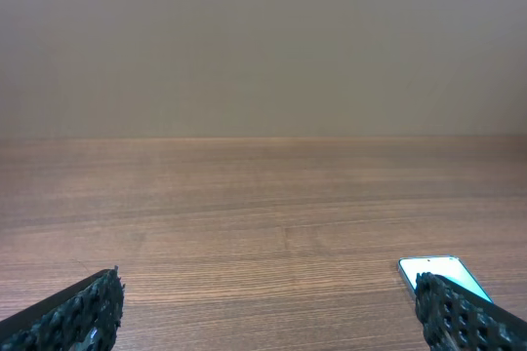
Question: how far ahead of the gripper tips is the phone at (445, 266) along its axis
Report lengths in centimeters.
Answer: 18.6

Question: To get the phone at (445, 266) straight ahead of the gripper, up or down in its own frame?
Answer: down

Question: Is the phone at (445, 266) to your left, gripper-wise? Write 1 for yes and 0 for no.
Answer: 0

